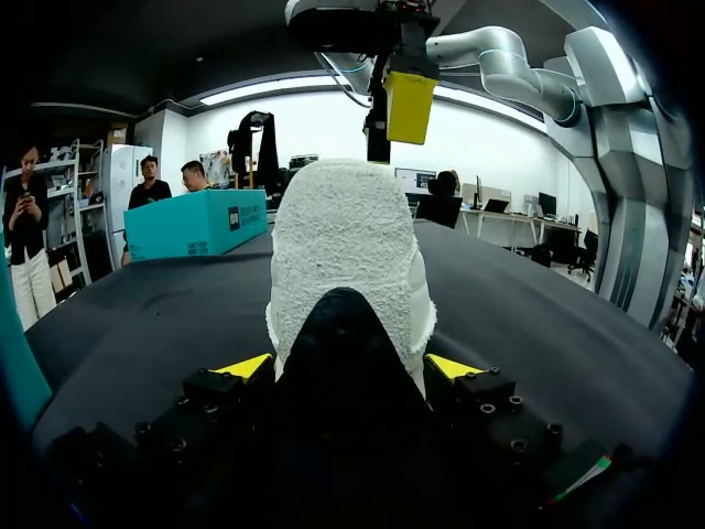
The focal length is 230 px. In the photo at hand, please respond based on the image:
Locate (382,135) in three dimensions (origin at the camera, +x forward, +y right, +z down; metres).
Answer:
(0.188, 0.030, -0.125)

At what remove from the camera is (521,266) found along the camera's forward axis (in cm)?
35.5

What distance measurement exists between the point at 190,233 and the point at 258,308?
0.306m

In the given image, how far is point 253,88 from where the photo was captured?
2208 millimetres

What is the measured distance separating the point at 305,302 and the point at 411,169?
10.995 feet

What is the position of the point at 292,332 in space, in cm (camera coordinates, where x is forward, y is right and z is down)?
(9.1, -2.4, 2.5)

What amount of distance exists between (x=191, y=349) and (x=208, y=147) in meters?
3.882

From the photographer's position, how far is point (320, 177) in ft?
0.298

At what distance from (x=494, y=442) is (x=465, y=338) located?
5.55 inches

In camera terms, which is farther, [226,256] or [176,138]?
[176,138]

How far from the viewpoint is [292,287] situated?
92 millimetres

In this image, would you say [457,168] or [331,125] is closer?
[331,125]

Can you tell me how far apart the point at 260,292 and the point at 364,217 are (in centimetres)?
21.1

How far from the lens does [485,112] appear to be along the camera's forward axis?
8.778 feet

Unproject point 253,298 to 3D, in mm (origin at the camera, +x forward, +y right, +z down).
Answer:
(247, -109, 32)

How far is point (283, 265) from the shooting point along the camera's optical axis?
3.66 inches

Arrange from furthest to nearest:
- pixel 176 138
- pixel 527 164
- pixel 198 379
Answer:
pixel 527 164
pixel 176 138
pixel 198 379

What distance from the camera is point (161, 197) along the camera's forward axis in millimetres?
1647

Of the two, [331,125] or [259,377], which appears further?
[331,125]

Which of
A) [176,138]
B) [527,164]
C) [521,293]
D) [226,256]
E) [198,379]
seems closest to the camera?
[198,379]

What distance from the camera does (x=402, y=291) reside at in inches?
3.64

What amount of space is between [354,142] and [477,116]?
2.111 meters

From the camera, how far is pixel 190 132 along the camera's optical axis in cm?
264.0
